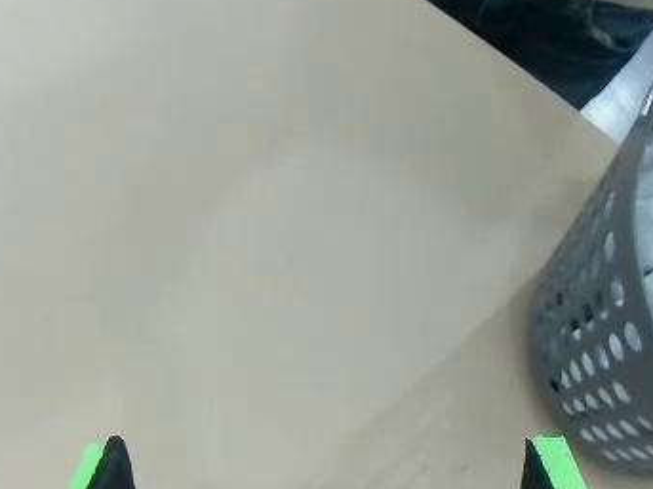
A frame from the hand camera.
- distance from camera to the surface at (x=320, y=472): 41.8 centimetres
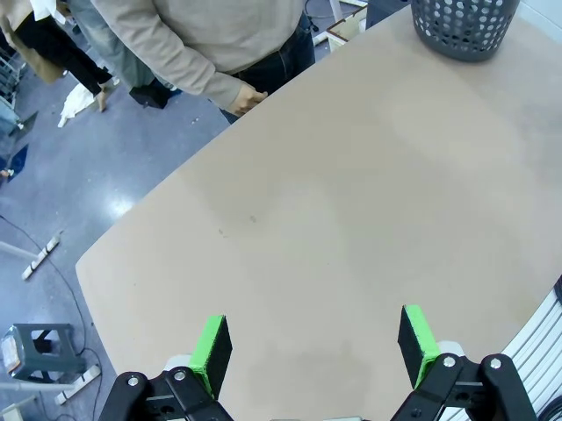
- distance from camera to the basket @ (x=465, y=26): 40.8 centimetres
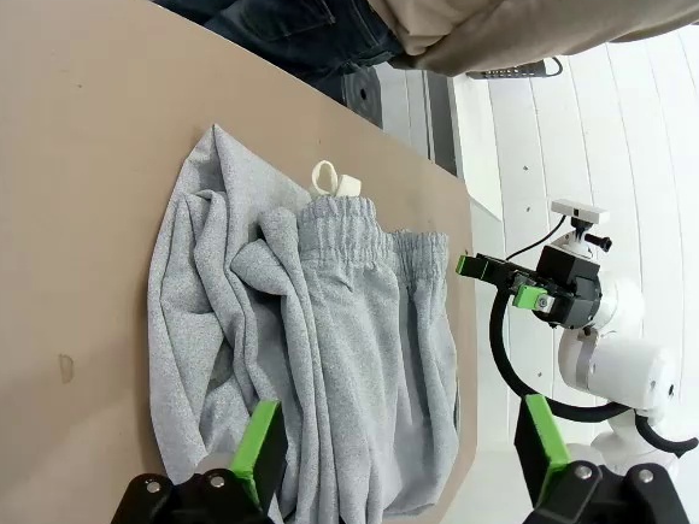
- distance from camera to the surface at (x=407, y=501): 30.4 centimetres
